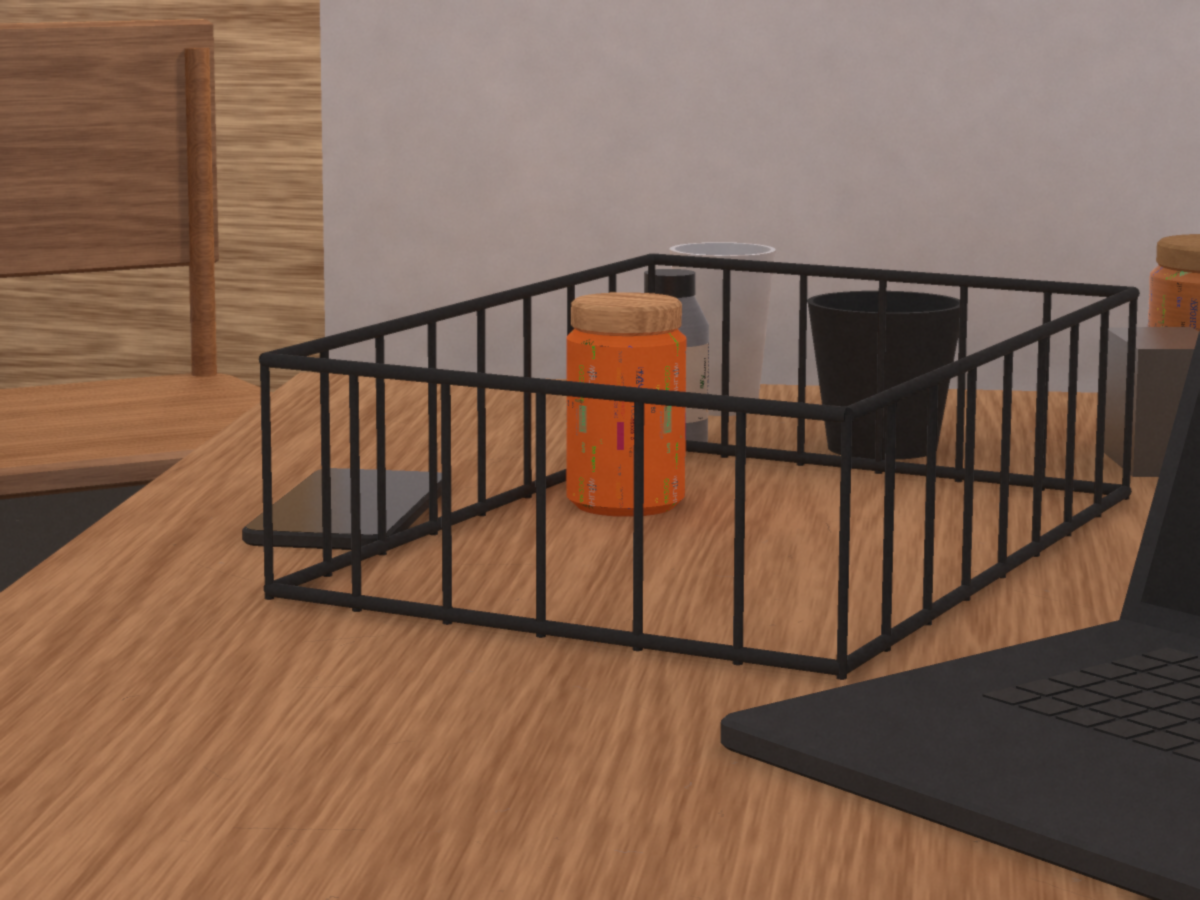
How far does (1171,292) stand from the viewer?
1664 millimetres

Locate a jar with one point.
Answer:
(604,429)

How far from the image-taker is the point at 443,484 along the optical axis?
1.260 metres

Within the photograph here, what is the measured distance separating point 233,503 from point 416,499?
0.336 ft

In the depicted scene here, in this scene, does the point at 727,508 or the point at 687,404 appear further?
the point at 727,508

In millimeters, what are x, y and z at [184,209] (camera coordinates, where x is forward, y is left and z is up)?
(3132, 455, 263)

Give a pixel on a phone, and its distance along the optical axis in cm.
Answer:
(306, 509), 146.5 cm

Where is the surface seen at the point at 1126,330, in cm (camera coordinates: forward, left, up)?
(164.1, -30.2, 6.9)

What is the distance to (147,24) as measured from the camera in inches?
121.13

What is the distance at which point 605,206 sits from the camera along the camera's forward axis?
6.558 ft

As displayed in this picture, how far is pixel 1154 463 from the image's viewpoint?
158.9 cm

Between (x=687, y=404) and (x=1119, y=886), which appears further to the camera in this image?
(x=687, y=404)

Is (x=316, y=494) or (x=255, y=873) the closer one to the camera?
(x=255, y=873)

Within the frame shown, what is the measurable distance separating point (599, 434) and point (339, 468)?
169 millimetres

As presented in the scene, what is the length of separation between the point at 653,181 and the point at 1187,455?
2.660ft

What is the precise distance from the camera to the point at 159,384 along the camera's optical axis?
3.115 m

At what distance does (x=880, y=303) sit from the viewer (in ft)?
5.177

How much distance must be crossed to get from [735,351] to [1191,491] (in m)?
0.561

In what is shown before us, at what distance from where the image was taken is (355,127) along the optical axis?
201.1 centimetres
